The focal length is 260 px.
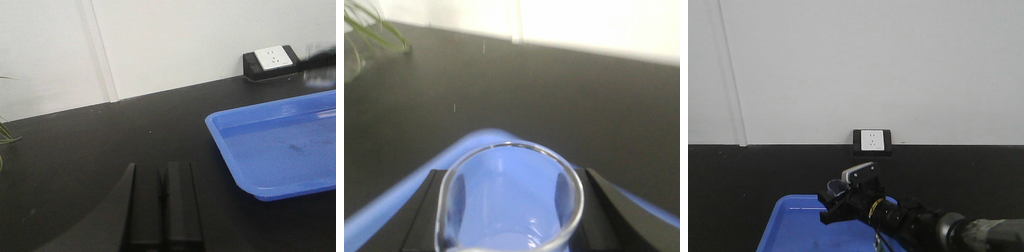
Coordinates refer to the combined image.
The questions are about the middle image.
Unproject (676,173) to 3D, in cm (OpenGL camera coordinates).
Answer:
(18.1, -5.2, -29.7)

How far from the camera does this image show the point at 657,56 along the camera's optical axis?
1.504ft

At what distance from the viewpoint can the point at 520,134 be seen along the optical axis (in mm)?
384

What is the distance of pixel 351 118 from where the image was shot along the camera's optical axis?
47.1 centimetres

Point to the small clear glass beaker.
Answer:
(510, 204)

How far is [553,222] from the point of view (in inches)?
4.48

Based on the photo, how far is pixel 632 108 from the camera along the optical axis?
1.331 ft

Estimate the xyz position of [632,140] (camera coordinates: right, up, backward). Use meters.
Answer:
(0.157, -0.019, -0.348)

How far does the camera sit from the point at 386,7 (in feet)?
3.367

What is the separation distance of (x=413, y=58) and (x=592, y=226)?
0.716 metres

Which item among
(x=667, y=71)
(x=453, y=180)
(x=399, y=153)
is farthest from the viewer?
(x=667, y=71)

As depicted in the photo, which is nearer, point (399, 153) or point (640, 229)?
point (640, 229)

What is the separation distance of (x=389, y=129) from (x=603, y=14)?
42.8 centimetres

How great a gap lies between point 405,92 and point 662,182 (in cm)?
46.9

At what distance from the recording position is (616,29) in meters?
0.484

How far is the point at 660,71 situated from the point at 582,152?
9.82 inches

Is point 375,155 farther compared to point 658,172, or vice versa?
point 375,155

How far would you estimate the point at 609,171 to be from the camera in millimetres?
309
